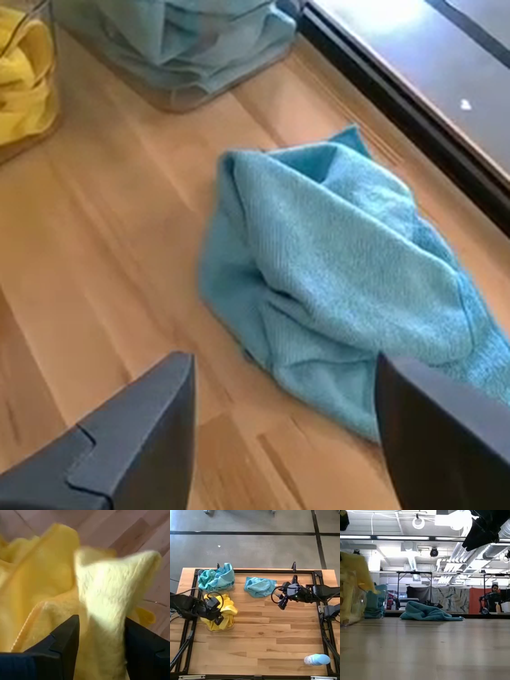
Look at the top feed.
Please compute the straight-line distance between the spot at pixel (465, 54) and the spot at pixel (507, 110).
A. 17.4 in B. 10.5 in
B. 10.5 in

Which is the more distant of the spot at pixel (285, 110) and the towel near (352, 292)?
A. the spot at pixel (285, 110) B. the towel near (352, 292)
A. the spot at pixel (285, 110)

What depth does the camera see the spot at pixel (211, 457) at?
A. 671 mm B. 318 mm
B. 318 mm

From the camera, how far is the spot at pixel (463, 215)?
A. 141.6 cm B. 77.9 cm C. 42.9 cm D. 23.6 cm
C. 42.9 cm

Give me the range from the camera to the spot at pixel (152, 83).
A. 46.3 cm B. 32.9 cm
A. 46.3 cm

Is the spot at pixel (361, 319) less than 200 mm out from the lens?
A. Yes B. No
B. No

